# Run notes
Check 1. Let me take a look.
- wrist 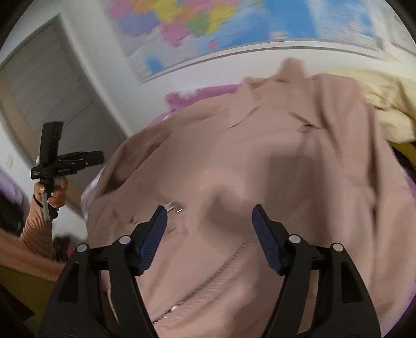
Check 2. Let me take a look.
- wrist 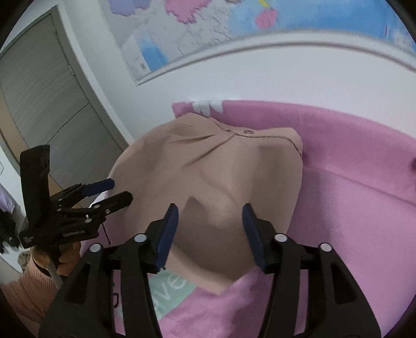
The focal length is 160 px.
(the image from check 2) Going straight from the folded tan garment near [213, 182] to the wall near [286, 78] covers 17.8 centimetres.
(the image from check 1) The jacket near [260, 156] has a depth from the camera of 26.1 centimetres.
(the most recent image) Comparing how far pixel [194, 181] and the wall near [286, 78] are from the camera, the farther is the wall near [286, 78].
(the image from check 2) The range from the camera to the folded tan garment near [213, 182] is 15.3 centimetres.
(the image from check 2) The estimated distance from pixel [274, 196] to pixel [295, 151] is 6.8 centimetres.
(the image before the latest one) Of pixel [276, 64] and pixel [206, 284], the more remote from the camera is pixel [276, 64].
